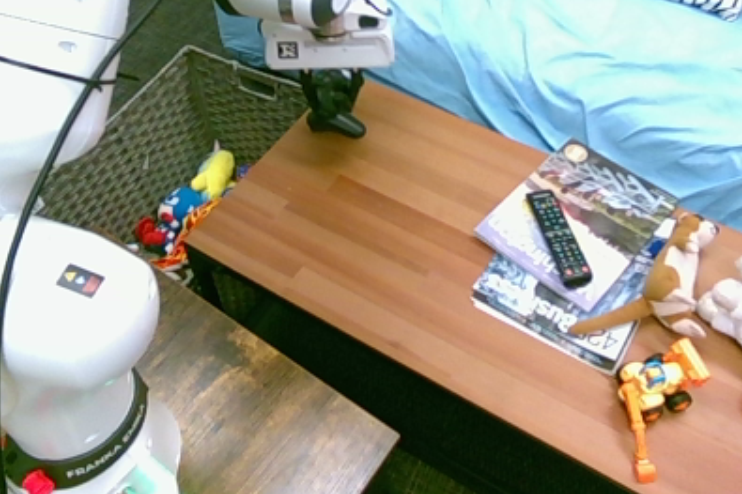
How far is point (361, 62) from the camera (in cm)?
119.4
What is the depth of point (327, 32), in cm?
112.3
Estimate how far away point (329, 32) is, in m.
1.124
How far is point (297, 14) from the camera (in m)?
0.999
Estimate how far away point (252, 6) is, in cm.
101.1
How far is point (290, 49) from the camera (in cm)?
117.0
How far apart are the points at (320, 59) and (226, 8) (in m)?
0.202
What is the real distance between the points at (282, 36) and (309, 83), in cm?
10.1
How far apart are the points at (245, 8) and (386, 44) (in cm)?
24.4
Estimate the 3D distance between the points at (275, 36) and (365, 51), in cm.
13.9
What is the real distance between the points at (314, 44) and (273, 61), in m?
0.071
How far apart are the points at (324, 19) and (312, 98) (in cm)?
26.0
